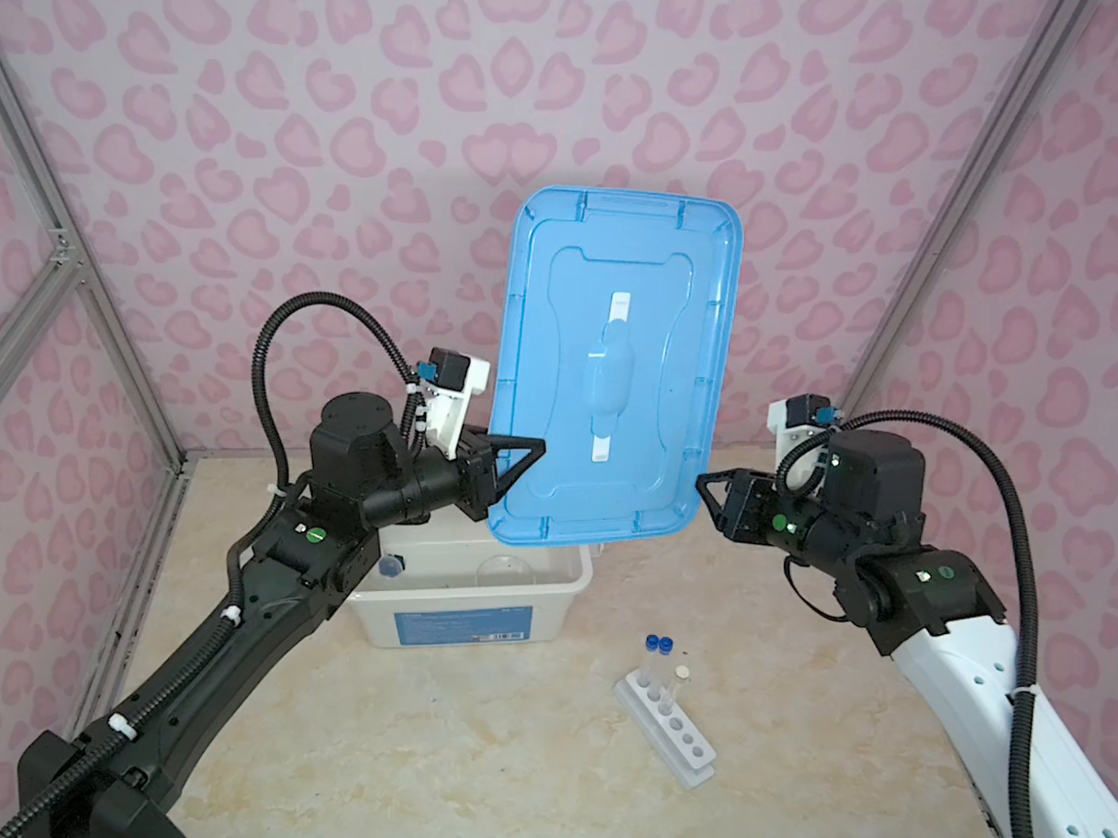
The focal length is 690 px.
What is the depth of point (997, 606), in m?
0.49
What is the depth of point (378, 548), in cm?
58.0
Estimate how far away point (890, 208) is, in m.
0.94
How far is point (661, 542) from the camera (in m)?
1.10
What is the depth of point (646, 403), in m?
0.69
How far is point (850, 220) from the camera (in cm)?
94.8
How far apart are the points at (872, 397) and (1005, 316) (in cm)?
27.5
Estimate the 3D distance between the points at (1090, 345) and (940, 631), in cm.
53.8
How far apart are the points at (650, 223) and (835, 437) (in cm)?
25.6
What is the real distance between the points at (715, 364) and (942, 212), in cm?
52.1
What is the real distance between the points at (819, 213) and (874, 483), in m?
0.59
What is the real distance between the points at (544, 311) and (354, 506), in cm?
24.6
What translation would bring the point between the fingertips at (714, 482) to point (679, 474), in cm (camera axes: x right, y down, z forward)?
-4.0, -0.8, -0.8
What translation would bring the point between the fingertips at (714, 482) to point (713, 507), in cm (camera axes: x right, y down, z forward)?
-1.8, 2.7, -4.6
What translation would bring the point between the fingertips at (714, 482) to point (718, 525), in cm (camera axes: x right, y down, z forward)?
-2.1, 4.5, -6.7
